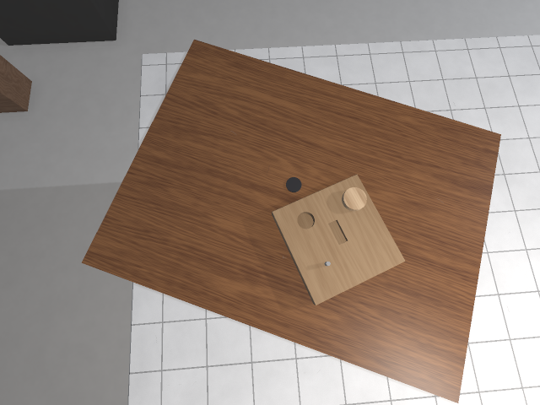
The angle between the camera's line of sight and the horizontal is 76 deg.
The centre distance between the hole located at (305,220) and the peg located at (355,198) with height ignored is 7 centimeters.
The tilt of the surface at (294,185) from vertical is 90 deg.
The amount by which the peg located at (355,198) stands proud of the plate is 1 centimeter.
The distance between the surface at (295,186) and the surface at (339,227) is 9 centimeters.
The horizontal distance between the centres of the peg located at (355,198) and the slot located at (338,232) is 5 centimeters.
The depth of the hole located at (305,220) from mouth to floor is 1 centimeter.
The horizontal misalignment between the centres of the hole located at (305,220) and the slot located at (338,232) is 5 centimeters.
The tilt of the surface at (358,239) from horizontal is 0 deg.
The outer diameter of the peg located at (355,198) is 3 centimeters.
